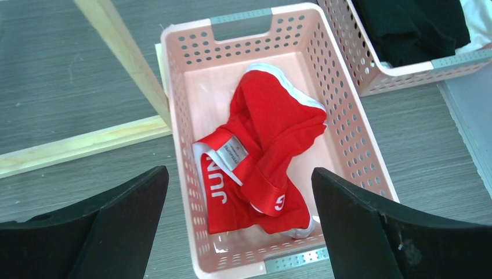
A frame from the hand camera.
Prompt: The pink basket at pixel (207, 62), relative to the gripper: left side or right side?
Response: Left

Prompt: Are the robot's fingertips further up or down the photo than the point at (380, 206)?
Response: Up

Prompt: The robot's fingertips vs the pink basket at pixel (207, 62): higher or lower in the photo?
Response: Lower

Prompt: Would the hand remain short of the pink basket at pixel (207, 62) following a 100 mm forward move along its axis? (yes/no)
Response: Yes

